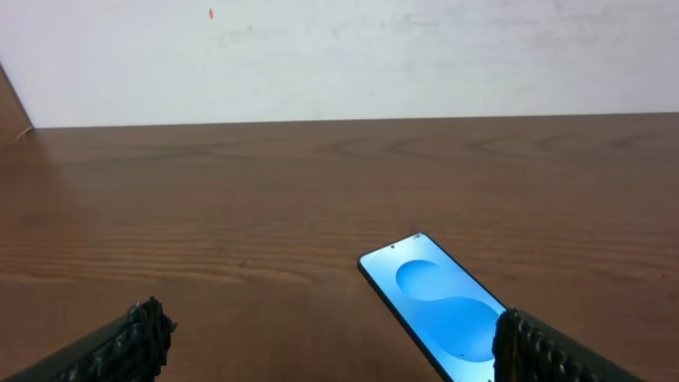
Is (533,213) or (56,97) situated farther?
(56,97)

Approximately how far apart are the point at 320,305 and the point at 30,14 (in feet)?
1.975

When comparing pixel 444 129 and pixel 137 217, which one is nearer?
pixel 137 217

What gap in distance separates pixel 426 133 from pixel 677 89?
1.290ft

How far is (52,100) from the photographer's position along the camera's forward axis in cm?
60.1

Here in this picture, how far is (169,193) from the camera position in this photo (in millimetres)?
445

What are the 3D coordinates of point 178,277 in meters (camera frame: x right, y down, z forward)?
(-0.144, 0.077, 0.331)

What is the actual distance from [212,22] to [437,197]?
15.74 inches

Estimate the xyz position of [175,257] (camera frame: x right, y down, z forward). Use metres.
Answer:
(-0.156, 0.063, 0.351)

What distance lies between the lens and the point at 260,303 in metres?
0.303

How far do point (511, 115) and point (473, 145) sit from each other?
5.22 inches

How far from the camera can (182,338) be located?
27.7cm

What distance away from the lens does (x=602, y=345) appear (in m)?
0.265

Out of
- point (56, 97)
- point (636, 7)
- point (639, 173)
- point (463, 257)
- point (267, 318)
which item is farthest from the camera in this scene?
point (56, 97)

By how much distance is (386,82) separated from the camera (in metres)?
0.578

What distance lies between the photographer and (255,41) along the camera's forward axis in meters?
0.548

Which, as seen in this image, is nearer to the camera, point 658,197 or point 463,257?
point 463,257

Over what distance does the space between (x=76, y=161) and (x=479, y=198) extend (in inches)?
21.27

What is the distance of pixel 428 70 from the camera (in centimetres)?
56.8

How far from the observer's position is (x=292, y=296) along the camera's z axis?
308mm

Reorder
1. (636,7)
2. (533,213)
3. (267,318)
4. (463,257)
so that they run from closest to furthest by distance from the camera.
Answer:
1. (267,318)
2. (463,257)
3. (533,213)
4. (636,7)

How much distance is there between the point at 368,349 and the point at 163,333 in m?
0.196

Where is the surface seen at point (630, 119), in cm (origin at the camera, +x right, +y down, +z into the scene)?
(44.7, -10.9, 58.2)
